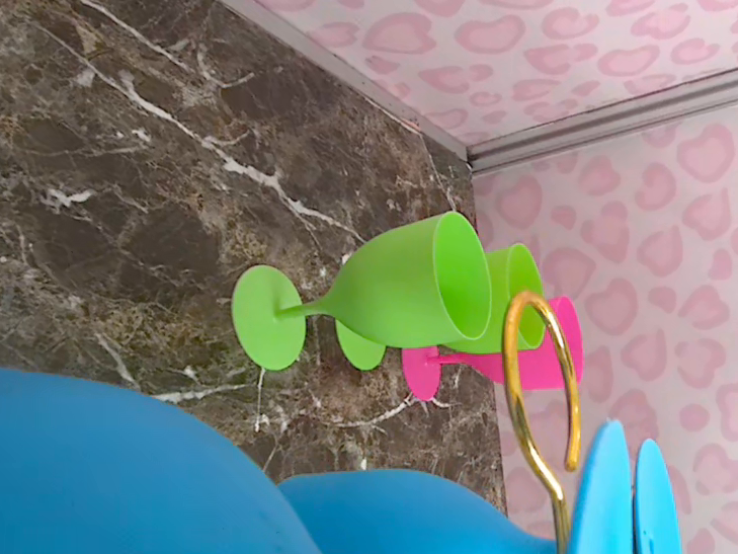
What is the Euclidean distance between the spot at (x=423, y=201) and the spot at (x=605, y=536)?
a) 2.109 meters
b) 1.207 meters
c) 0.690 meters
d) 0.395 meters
c)
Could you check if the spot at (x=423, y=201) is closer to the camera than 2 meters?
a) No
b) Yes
b)
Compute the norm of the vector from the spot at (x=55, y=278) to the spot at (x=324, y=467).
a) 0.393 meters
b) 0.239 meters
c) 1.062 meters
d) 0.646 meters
b)
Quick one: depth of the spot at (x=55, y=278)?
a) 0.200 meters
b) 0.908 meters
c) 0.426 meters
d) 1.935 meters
c)
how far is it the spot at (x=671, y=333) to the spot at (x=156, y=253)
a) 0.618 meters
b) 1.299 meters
a)
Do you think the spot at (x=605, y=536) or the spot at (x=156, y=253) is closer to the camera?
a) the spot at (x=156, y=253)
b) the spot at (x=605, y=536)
b)
